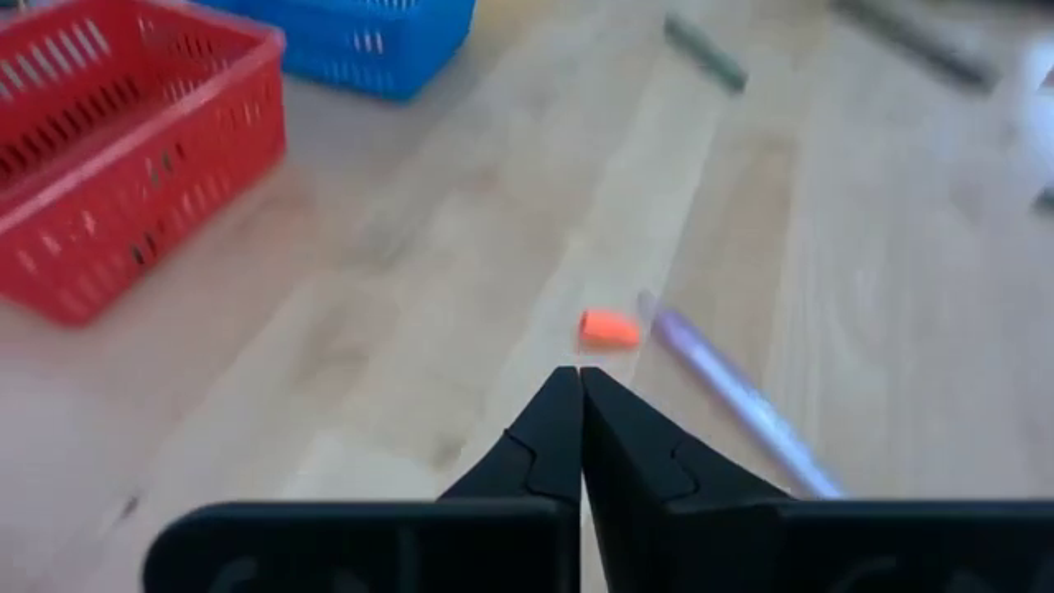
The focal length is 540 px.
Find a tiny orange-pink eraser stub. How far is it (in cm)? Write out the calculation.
Location: (610, 330)
Endpoints: (578, 328), (638, 328)
Apparent size = 638 - 578 = 60 px
True size ~ 2.5 cm
Depth = focal length * true size / apparent size = 540 * 2.5 / 60 = 22.5 cm
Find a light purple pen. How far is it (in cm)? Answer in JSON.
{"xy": [735, 404], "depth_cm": 19.8}
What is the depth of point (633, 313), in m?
0.222
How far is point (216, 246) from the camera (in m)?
0.231
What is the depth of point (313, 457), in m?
0.177
